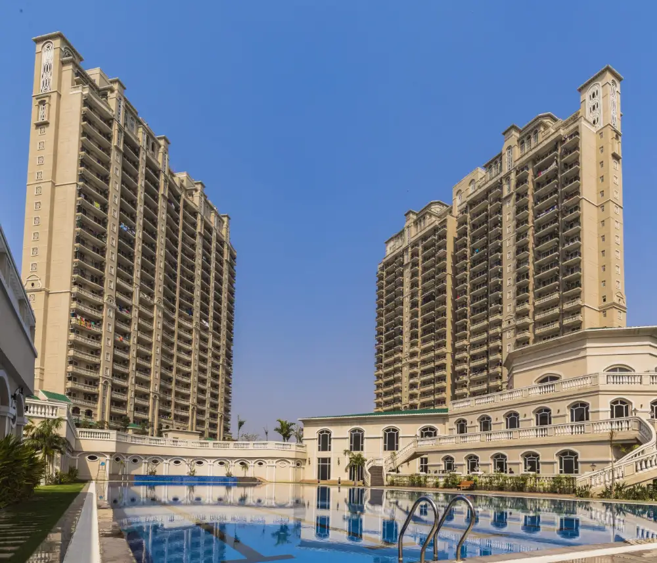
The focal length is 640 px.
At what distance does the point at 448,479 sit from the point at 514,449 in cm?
477

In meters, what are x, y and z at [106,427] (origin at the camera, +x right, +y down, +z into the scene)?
(-23.95, 15.74, 69.44)

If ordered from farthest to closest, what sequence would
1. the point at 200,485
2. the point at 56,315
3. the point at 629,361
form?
the point at 56,315 → the point at 200,485 → the point at 629,361

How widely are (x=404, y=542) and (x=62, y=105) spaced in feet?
250

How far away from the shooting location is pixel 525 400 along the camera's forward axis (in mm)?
40156

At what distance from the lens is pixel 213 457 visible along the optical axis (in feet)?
200

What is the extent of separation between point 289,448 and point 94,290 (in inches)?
1299

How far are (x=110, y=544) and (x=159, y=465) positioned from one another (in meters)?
49.2

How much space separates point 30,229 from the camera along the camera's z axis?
246ft

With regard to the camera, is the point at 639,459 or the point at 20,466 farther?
the point at 639,459

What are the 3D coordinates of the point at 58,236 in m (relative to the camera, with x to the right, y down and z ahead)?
(-31.09, -5.19, 74.31)

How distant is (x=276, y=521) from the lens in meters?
20.1

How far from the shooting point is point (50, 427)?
3528 cm

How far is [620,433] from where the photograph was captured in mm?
31703

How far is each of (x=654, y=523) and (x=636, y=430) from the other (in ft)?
49.6

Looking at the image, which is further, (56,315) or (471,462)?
(56,315)

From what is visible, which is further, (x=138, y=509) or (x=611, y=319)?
(x=611, y=319)

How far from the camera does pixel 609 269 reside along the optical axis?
249 feet

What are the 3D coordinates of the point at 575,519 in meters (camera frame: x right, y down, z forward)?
(7.44, 7.14, 19.39)

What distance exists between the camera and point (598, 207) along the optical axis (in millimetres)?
79188

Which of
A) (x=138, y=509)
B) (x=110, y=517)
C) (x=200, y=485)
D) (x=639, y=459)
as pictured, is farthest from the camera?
(x=200, y=485)

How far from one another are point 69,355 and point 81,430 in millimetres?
20894

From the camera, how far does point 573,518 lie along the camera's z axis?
64.4ft
